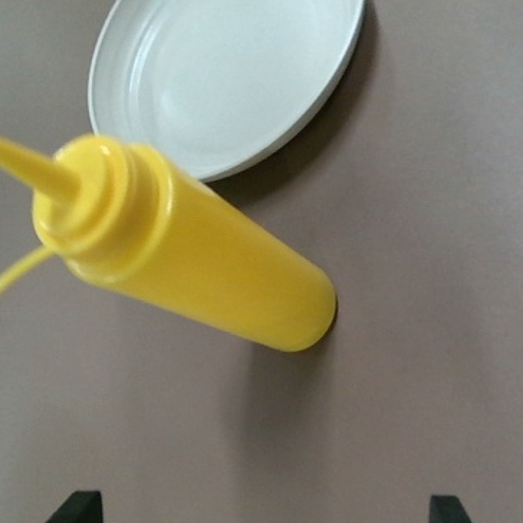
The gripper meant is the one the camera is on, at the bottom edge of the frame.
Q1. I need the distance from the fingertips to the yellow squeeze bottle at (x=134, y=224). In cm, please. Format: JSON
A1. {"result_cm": 9.1}

